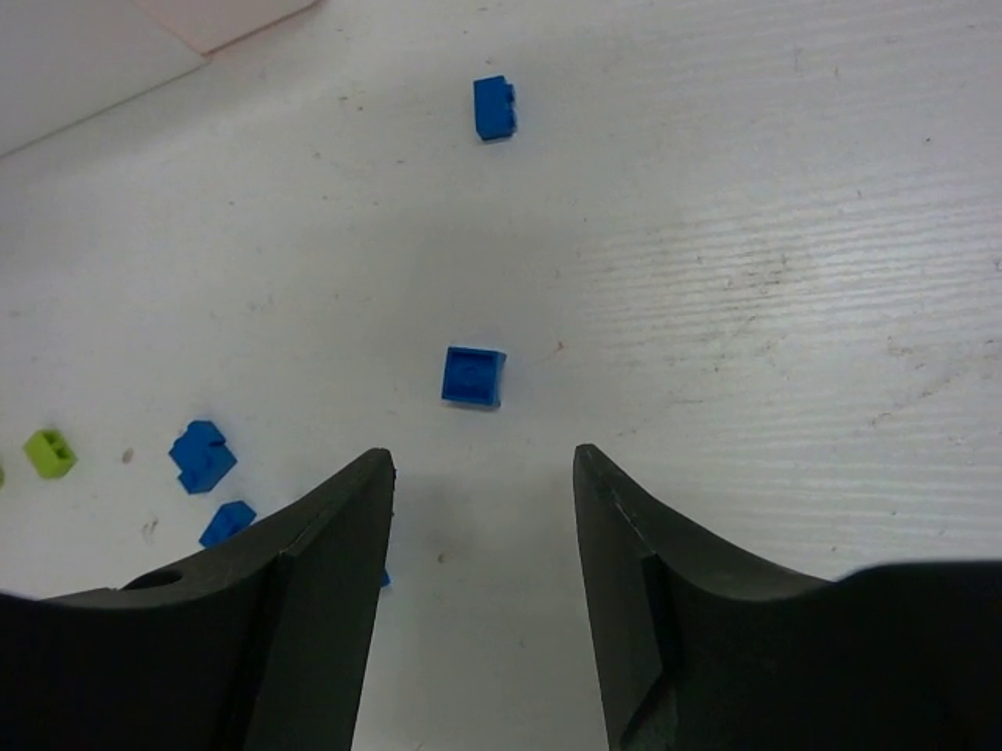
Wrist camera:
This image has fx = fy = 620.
To make the yellow-green brick located at column 47, row 449's bounding box enclose the blue brick located at column 495, row 118 as well, do you extend it on the left or right side? -> right
If a spotlight sweeping sideways lit the blue brick located at column 495, row 118 first and then the yellow-green brick located at column 47, row 449, which way was it moving, left or right? -> left
